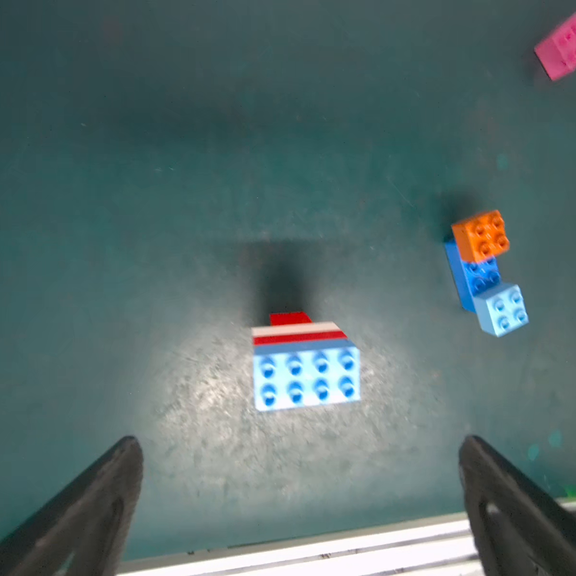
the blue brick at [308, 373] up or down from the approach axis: down
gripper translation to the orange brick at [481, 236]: right by 14.5 centimeters, up by 0.1 centimeters and forward by 18.2 centimeters
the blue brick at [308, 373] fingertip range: 9.5 centimeters
